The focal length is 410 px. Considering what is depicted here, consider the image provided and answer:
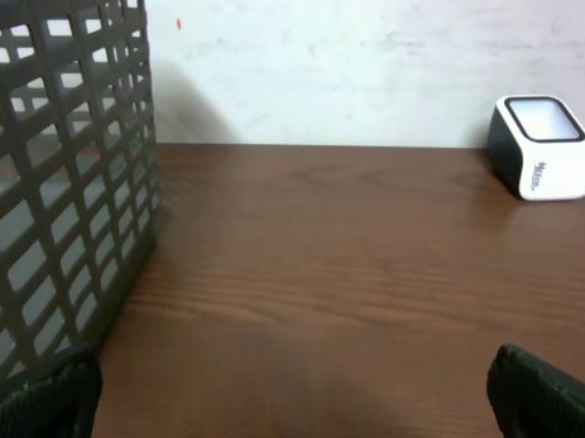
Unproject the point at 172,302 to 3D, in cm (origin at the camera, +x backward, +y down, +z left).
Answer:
(-33.5, 6.8, 9.8)

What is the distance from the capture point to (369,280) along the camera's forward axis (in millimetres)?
355

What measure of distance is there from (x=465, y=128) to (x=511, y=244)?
234 mm

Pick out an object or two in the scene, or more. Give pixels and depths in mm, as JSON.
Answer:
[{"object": "basket", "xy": [12, 183], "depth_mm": 180}, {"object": "wall", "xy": [416, 56], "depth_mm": 528}]

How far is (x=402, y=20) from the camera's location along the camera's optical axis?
1.664 feet

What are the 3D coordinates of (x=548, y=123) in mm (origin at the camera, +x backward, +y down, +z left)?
(-461, -109, -290)

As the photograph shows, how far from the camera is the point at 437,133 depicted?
0.580m

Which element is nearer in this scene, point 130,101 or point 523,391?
point 523,391

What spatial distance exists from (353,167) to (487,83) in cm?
20.9

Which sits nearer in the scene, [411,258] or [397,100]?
[411,258]

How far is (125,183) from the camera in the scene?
0.990ft

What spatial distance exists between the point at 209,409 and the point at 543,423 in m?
0.221

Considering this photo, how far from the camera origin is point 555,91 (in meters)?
0.539

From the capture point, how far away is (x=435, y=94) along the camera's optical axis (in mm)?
551

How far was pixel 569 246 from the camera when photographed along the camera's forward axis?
0.392 m

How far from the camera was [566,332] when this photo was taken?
1.002 feet

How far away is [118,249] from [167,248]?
0.337 feet

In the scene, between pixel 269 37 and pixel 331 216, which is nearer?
pixel 331 216
